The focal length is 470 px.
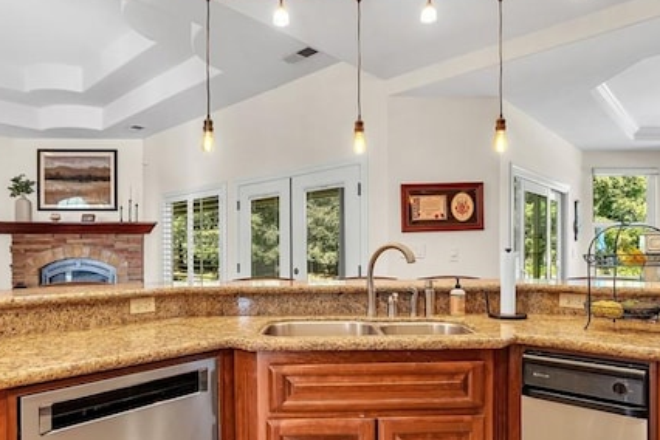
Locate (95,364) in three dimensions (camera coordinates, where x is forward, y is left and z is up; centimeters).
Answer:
(133, 68, -42)

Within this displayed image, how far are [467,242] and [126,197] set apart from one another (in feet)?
15.4

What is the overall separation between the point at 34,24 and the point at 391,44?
2.99 metres

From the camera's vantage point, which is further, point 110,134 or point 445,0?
point 110,134

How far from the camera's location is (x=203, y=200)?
565 centimetres

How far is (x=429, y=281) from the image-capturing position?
2288 mm

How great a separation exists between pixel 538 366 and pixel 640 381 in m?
0.30

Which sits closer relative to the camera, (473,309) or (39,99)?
(473,309)

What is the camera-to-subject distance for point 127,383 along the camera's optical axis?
141 cm

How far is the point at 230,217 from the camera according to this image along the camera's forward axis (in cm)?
526

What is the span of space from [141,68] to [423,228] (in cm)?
313

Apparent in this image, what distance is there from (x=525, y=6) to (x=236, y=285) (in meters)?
2.29

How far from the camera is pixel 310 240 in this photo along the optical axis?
4478mm

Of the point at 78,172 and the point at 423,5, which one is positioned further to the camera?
the point at 78,172

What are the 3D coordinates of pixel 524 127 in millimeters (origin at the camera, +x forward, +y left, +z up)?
(4524, -1820, 846)

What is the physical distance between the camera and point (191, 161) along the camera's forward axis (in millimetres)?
5784

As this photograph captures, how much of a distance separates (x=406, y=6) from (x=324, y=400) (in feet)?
7.46

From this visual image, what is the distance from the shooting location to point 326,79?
14.2 feet

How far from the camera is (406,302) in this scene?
2394 millimetres

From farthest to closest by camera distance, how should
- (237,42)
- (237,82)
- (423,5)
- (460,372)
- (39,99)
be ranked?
(39,99) → (237,82) → (237,42) → (423,5) → (460,372)

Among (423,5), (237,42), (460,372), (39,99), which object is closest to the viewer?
(460,372)

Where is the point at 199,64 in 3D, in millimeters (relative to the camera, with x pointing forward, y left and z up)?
(4511, 1215, 1425)

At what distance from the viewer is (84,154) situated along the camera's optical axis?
6409 millimetres
